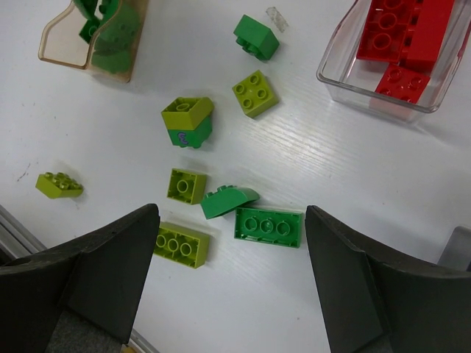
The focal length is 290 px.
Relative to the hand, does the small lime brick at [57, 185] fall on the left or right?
left
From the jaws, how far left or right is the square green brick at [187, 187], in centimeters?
5.0 cm to the left
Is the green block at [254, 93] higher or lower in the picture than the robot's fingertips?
higher
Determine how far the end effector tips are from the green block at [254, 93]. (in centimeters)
approximately 15.4 cm
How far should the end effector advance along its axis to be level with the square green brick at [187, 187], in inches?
approximately 3.8 in
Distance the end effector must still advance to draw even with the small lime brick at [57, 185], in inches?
approximately 5.5 in
